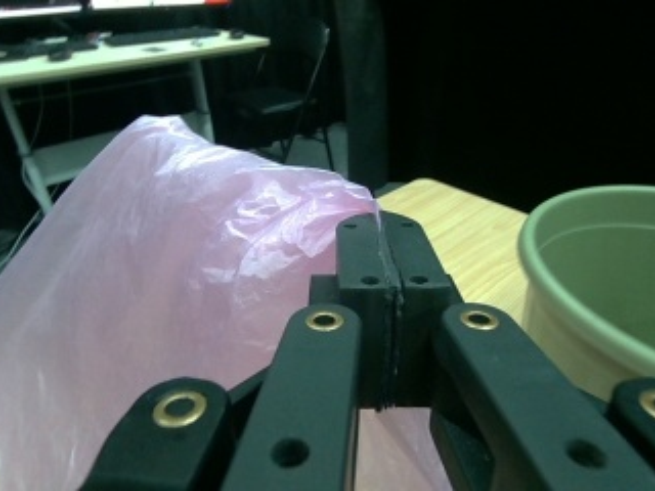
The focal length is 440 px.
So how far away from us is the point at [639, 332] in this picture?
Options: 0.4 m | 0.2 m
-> 0.4 m
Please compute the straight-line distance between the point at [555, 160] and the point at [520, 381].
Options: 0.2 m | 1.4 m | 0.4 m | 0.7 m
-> 1.4 m
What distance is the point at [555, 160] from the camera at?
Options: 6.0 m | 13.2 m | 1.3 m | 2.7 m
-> 1.3 m
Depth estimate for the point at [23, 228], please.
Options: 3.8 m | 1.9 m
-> 1.9 m
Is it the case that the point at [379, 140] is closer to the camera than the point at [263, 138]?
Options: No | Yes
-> Yes
